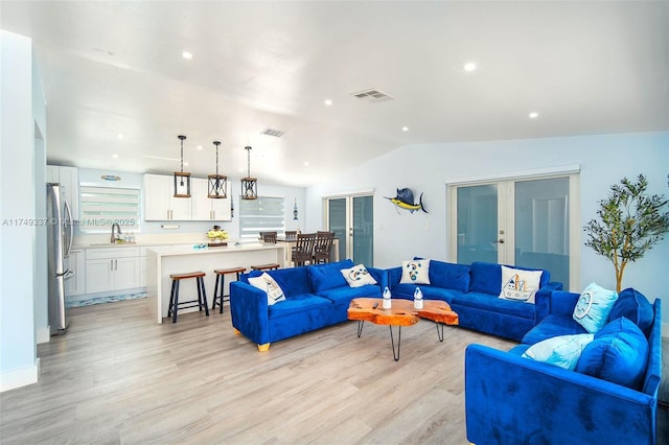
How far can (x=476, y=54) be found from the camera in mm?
2438

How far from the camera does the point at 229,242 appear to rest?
23.1 feet

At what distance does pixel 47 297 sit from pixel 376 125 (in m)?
4.67

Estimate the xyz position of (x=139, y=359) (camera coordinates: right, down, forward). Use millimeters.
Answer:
(-1915, 1350, 3080)

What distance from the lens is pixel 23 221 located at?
2.62m

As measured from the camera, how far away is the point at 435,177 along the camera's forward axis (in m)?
5.80

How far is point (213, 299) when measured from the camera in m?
4.79

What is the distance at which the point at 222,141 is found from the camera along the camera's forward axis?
16.8 ft

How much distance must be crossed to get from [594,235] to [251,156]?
18.1 ft

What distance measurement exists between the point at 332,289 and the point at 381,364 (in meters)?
1.44

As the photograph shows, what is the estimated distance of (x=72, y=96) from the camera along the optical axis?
3.47m

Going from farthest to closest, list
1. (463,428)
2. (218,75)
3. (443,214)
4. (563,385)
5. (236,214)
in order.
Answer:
(236,214), (443,214), (218,75), (463,428), (563,385)

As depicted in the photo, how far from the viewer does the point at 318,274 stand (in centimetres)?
426

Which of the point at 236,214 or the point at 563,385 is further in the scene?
the point at 236,214

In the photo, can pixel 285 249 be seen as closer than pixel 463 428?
No

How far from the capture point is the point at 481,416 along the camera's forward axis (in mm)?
1782

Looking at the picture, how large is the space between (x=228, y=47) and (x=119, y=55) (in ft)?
3.40

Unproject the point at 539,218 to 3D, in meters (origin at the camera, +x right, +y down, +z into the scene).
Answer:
(3.07, -0.05, 4.69)

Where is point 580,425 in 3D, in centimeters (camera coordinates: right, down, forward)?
(115, 95, 146)

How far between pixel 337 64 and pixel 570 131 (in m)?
3.30

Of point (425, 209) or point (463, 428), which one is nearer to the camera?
point (463, 428)

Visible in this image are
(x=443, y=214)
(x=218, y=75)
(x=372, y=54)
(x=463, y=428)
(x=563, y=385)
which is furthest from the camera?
(x=443, y=214)

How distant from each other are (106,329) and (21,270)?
5.45 feet
